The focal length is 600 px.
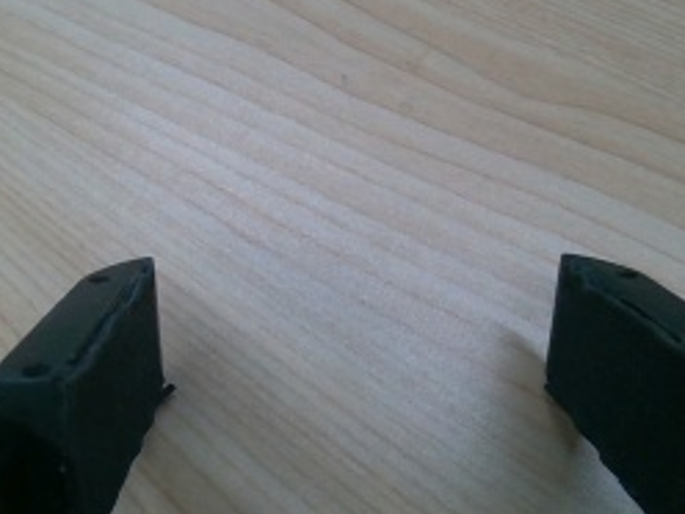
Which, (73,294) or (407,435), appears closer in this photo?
(73,294)

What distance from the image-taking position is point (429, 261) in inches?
4.71

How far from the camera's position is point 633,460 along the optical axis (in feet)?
0.241

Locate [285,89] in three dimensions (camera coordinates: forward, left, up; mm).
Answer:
(140, 13, 39)

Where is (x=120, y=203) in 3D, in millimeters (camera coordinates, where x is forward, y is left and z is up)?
(122, 46, 11)

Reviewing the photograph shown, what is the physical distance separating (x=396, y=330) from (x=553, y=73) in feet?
0.259

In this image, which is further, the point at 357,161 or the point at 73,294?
the point at 357,161

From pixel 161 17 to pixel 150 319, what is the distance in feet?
0.324

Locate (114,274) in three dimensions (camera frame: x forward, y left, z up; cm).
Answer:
(8.2, 3.2, -0.2)

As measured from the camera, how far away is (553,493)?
100 mm

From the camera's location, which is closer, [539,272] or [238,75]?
[539,272]

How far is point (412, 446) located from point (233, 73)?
93mm

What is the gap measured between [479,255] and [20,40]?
0.122 meters

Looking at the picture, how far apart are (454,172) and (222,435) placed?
0.072 meters

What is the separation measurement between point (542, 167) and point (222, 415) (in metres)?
0.085

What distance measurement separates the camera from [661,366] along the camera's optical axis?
6.8cm

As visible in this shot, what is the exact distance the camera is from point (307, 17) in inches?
5.99

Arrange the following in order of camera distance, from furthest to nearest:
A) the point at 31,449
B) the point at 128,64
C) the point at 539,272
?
the point at 128,64 > the point at 539,272 > the point at 31,449

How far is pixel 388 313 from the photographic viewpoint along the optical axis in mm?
113

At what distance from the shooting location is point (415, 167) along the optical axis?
0.429 ft

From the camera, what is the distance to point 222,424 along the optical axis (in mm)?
101

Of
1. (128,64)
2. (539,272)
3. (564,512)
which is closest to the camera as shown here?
(564,512)

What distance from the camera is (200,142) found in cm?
13.1
